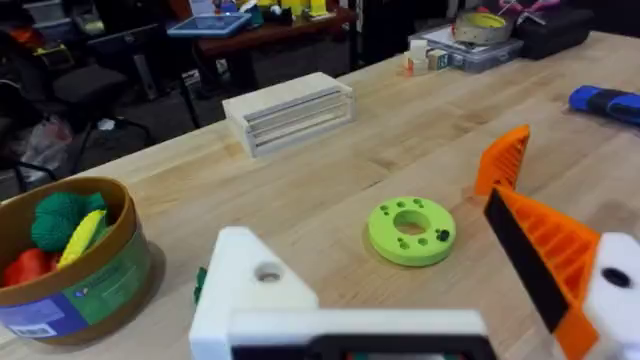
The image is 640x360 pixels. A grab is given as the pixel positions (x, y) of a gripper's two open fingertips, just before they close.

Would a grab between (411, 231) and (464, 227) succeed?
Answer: Yes

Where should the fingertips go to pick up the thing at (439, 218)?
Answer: [[402, 229], [476, 240]]

